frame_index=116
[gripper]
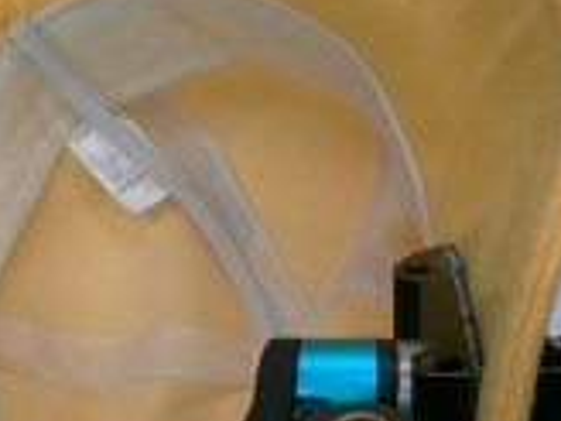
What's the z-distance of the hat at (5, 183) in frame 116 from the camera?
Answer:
0.204 metres
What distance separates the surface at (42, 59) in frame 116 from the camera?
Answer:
0.203 metres
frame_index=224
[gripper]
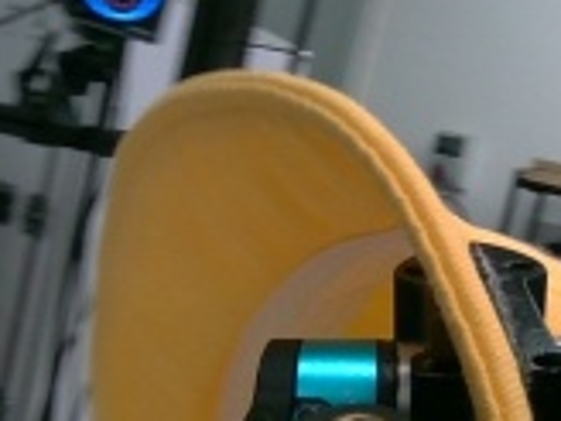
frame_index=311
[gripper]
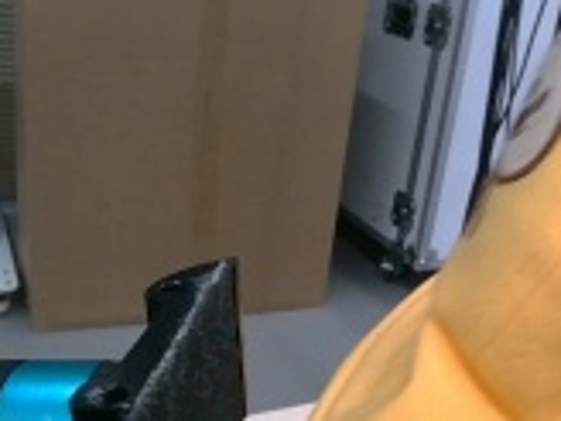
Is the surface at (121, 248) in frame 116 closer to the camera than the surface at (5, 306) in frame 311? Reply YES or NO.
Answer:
YES
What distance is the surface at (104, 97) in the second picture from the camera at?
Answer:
1.152 metres
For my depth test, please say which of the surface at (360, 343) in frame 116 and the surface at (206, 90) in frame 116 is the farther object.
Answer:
the surface at (206, 90) in frame 116
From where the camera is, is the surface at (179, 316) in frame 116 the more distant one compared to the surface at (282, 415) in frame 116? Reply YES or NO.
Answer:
YES
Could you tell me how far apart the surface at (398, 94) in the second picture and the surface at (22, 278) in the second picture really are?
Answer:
2.201 metres
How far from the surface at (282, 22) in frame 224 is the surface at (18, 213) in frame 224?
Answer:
1.581 metres
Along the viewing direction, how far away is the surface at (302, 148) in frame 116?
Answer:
0.194 metres
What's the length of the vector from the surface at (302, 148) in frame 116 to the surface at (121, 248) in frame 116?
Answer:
0.055 metres
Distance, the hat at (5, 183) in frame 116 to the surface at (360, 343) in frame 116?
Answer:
0.140 metres
